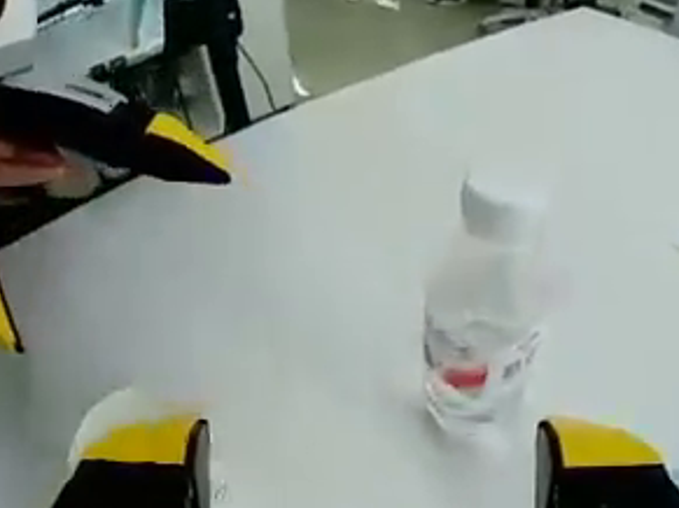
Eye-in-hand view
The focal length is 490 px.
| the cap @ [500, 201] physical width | 1.2 inches |
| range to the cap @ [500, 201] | 6.6 inches |
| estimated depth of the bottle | 7.3 inches |
